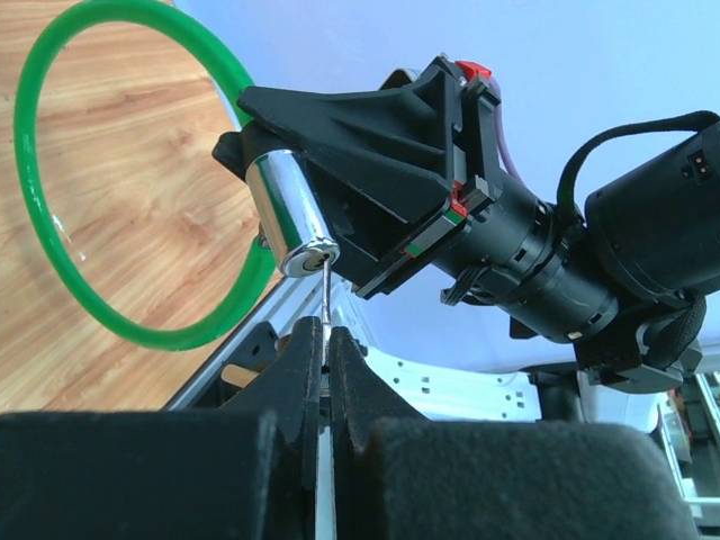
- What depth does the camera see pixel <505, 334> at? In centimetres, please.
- Approximately 74.2 centimeters.
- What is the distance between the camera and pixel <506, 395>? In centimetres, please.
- Approximately 47.4 centimeters.
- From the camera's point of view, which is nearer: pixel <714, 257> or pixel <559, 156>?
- Pretty sure it's pixel <714, 257>.
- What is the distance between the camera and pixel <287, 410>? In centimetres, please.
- Somewhere near 7.8 centimeters.
